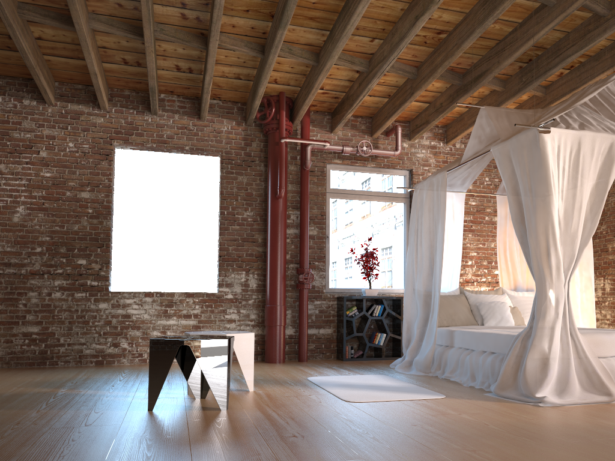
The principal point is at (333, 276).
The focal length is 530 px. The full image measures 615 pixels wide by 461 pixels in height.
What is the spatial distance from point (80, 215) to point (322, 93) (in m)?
3.31

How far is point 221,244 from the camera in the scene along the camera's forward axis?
6.78 m

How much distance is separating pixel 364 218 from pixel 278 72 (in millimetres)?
2295

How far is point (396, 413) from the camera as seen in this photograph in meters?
3.51

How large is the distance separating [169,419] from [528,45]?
4637mm

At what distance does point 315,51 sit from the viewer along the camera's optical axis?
5692 mm

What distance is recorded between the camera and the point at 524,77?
6075 mm

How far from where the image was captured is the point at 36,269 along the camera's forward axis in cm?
616

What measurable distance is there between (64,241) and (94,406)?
3.21 m

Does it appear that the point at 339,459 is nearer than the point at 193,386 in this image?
Yes

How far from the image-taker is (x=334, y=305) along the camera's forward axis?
7177 mm

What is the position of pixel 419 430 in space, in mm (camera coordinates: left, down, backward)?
(-495, 885, -3036)

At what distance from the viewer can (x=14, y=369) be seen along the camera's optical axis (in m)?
5.88

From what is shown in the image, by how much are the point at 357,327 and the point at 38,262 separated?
13.1 ft

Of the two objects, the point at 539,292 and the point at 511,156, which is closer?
the point at 539,292

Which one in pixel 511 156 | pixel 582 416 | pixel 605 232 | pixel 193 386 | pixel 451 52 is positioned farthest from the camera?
pixel 605 232

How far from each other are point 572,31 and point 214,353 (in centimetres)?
472

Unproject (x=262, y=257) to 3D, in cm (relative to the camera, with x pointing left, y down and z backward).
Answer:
(93, -24, -693)

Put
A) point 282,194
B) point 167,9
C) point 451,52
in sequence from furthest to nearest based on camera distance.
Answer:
1. point 282,194
2. point 451,52
3. point 167,9

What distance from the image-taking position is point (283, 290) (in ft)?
21.9

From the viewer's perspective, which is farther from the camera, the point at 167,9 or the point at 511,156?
the point at 167,9

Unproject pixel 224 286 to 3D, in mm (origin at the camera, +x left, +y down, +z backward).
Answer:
(1400, 124, -6770)

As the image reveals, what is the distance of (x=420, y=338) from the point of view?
5767 millimetres
